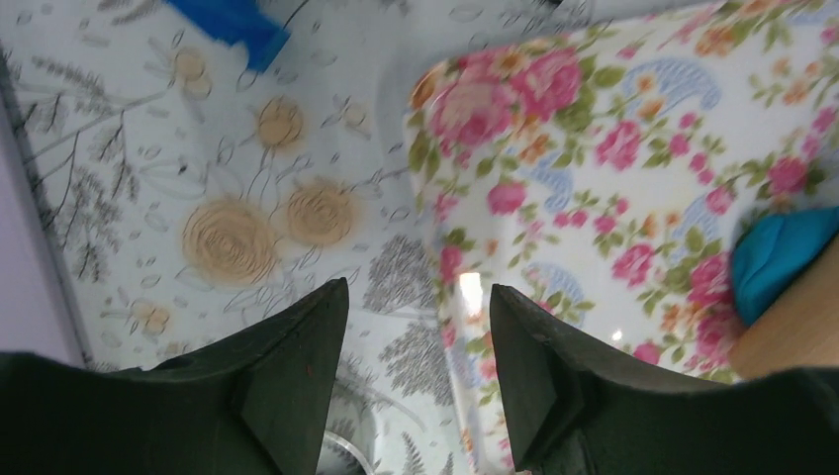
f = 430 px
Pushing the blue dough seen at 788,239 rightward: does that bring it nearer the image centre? no
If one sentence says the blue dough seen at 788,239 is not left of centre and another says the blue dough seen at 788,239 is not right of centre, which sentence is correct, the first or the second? the first
